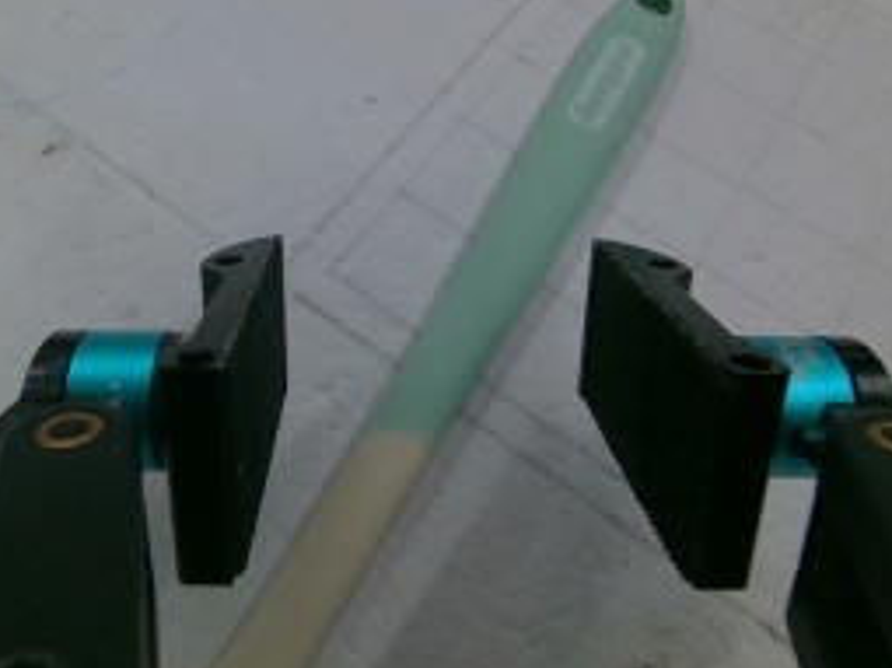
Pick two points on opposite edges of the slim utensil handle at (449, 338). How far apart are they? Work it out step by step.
Actual size ≈ 1.2 cm
Edges: (421, 321), (490, 362)
Size in the image = √((490 − 421)² + (362 − 321)²) = 80 px
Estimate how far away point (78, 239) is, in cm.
12.4
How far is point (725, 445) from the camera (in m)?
0.069
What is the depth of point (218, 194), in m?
0.130
